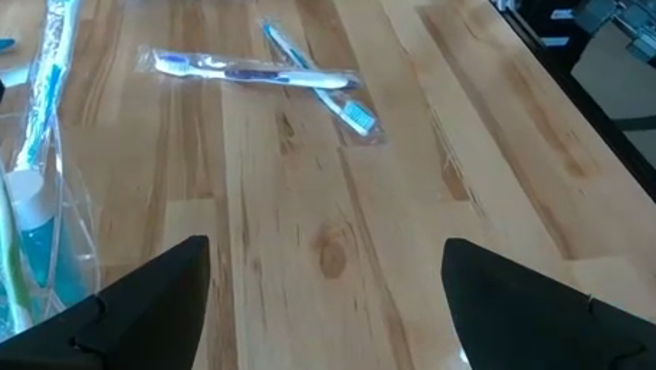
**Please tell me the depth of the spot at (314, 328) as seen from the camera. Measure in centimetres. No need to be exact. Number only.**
27

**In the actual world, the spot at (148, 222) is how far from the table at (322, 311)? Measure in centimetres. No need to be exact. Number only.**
13

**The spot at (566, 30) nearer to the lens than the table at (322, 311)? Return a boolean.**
false

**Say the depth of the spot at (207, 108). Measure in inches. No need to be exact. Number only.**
15

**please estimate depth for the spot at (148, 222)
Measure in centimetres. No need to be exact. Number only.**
31

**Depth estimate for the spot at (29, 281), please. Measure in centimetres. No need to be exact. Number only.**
18

